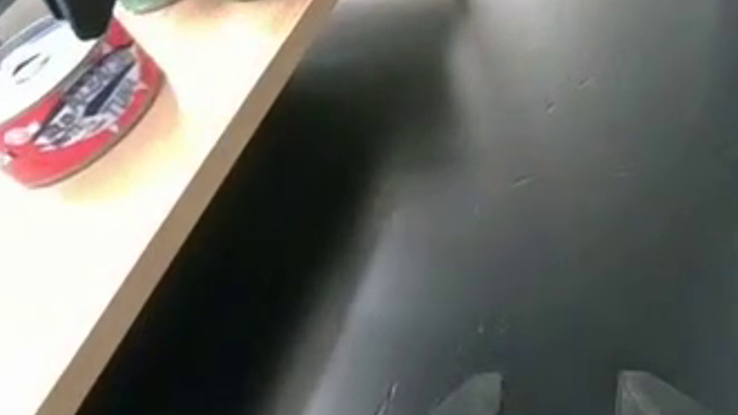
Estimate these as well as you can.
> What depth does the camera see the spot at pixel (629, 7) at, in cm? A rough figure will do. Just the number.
31
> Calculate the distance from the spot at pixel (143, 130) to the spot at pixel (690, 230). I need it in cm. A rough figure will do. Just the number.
24
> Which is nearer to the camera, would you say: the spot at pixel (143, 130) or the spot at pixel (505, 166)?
spot at pixel (505, 166)
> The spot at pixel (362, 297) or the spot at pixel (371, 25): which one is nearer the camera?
spot at pixel (362, 297)
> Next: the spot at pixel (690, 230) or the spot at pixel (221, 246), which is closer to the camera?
spot at pixel (690, 230)
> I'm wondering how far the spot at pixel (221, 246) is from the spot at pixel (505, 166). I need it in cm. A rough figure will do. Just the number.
13
